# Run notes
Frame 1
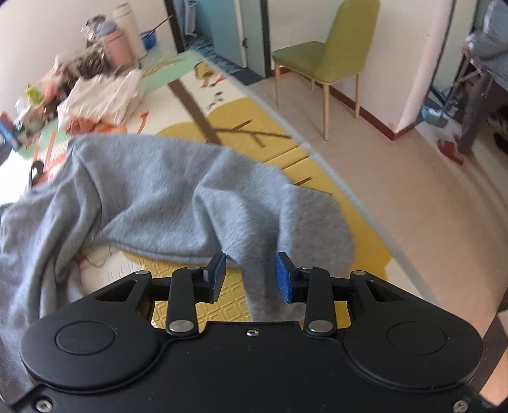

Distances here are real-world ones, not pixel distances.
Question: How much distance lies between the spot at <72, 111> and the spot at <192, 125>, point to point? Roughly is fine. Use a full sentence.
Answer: A straight line from the spot at <72, 111> to the spot at <192, 125> would be 34 cm long.

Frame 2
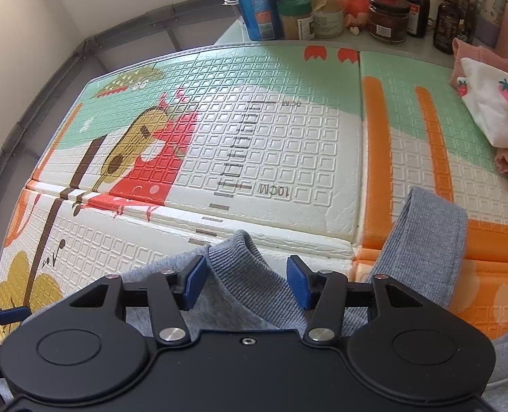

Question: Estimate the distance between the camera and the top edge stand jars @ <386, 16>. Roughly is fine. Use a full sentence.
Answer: The distance between the lens and the top edge stand jars @ <386, 16> is 25 cm.

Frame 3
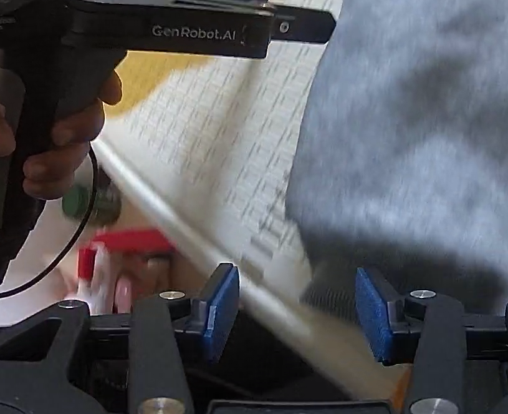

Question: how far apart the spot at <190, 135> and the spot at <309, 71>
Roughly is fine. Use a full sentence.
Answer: A string stretched from the spot at <190, 135> to the spot at <309, 71> would measure 10 cm.

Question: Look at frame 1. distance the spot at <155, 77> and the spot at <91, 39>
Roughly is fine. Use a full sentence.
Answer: Taking depth into account, the spot at <155, 77> and the spot at <91, 39> are 41 cm apart.

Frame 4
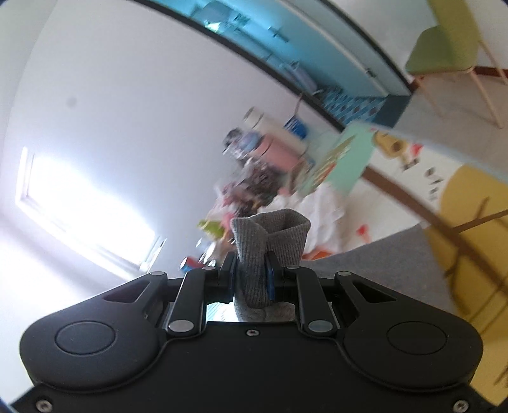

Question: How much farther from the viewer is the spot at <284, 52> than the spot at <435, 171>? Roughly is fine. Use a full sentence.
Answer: The additional distance from the camera to the spot at <284, 52>, beyond the spot at <435, 171>, is 231 cm.

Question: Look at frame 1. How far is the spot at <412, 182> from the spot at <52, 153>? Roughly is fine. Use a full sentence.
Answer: The spot at <52, 153> lies at a distance from the spot at <412, 182> of about 170 cm.

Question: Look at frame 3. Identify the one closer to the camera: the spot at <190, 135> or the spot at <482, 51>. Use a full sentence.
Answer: In the depth comparison of the spot at <190, 135> and the spot at <482, 51>, the closer one is the spot at <482, 51>.

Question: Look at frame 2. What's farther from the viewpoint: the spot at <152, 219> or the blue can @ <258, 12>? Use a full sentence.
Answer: Depth comparison of the spot at <152, 219> and the blue can @ <258, 12>: the farther is the blue can @ <258, 12>.

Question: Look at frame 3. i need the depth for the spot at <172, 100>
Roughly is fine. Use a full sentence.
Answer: The distance from the camera to the spot at <172, 100> is 35 cm.

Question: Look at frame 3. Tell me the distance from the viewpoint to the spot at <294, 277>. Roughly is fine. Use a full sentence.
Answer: Relative to the camera, the spot at <294, 277> sits at a depth of 25 cm.

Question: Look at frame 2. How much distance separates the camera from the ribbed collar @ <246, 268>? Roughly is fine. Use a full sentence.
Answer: The z-distance from the camera to the ribbed collar @ <246, 268> is 14 cm.

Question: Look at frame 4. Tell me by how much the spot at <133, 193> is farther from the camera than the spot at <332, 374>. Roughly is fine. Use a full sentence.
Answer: The extra depth of the spot at <133, 193> over the spot at <332, 374> is 142 cm.

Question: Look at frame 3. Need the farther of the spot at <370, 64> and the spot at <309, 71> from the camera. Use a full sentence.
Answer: Given the spot at <370, 64> and the spot at <309, 71>, the farther one from the lens is the spot at <309, 71>.

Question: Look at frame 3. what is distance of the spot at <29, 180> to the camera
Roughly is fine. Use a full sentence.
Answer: As far as I can tell, the spot at <29, 180> is 22 cm from the camera.

